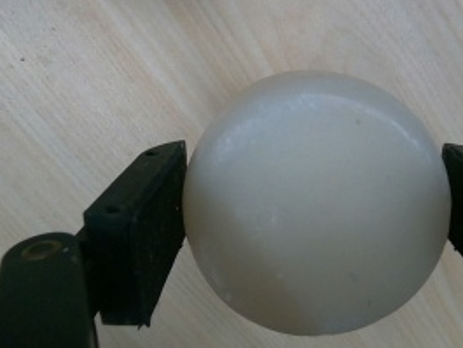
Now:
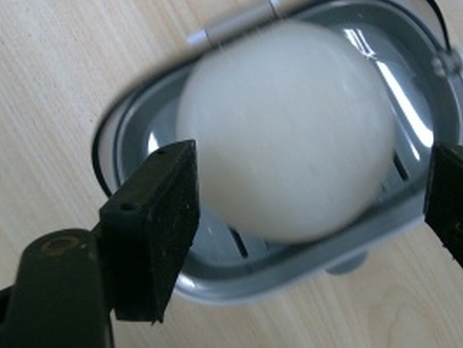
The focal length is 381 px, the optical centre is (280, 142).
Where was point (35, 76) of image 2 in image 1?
out of view
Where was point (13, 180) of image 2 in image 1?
out of view
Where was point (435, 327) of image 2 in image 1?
[396, 78]
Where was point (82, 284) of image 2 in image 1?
on the gripper
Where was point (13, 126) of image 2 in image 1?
out of view
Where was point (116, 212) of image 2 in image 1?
on the gripper
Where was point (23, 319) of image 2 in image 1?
on the gripper
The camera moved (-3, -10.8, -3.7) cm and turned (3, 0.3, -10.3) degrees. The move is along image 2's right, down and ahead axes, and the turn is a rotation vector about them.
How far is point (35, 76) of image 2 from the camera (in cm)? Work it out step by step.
Same point in image 1: out of view, so can't triangulate
Depth by eye ≈ 16.3 cm
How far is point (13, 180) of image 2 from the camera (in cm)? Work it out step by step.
Same point in image 1: out of view, so can't triangulate
Depth by eye ≈ 16.8 cm
